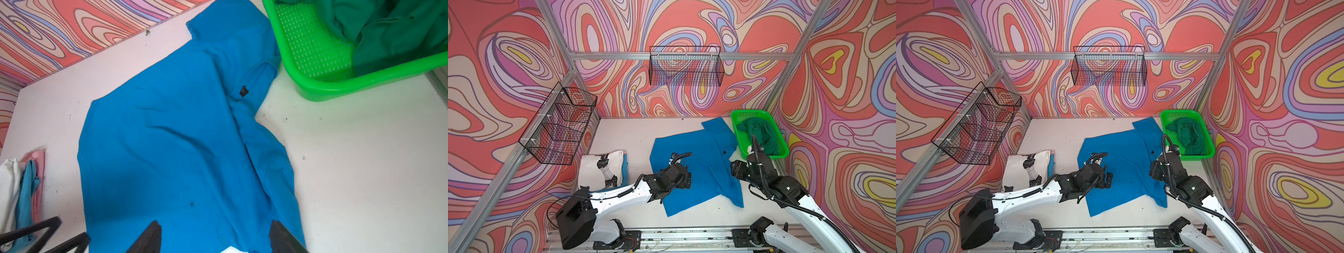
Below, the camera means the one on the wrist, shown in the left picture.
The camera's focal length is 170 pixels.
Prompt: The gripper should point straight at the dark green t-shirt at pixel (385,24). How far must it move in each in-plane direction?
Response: The planar move that aligns the end effector with the dark green t-shirt at pixel (385,24) is 27.8 centimeters right and 11.4 centimeters up.

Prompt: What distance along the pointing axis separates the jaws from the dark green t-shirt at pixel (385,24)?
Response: Moving straight along its axis, the tool tip reaches the level of the dark green t-shirt at pixel (385,24) after 24.8 centimeters.

